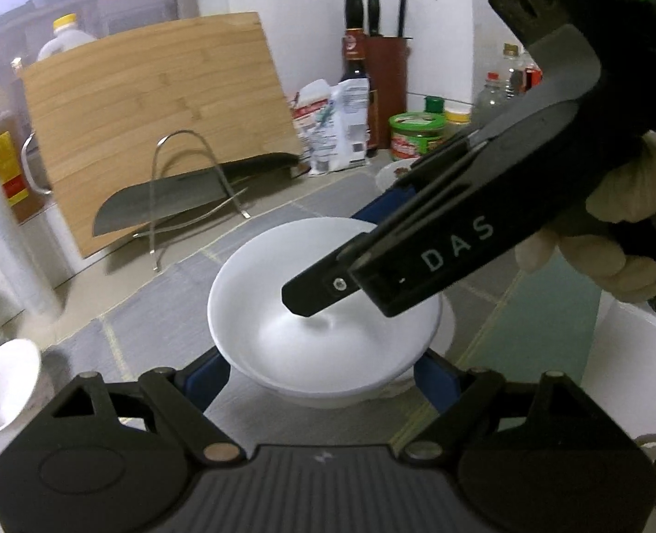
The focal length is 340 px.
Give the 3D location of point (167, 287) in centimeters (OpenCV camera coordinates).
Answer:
(-17.9, 2.3, 35.6)

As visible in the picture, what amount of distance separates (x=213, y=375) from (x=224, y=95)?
1.342 feet

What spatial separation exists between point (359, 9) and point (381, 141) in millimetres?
273

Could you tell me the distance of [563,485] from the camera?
4.0 cm

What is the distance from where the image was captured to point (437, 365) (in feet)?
0.386

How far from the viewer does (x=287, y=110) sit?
0.482 m

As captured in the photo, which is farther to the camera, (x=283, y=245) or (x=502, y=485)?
(x=283, y=245)

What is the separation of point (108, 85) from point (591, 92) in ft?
1.453

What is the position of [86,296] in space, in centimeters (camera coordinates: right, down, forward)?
(-30.2, 3.7, 35.4)

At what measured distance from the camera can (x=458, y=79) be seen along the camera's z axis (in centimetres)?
55.6

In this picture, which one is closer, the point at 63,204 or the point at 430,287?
the point at 430,287

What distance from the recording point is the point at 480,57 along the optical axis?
1.704ft

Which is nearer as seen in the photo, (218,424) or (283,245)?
(283,245)

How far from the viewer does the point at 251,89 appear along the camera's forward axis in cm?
43.8

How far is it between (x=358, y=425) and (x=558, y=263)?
0.305m

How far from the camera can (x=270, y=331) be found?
0.178 meters

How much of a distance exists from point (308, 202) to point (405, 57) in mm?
374

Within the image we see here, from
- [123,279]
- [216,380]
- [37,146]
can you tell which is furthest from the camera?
[123,279]

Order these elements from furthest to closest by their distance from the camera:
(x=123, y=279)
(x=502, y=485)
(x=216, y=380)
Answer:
1. (x=123, y=279)
2. (x=216, y=380)
3. (x=502, y=485)

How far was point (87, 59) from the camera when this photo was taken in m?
0.277

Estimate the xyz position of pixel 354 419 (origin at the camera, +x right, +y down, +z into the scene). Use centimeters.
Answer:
(1.9, 10.9, 22.9)

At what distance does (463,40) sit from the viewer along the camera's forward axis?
500 mm

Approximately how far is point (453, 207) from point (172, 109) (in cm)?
40.8
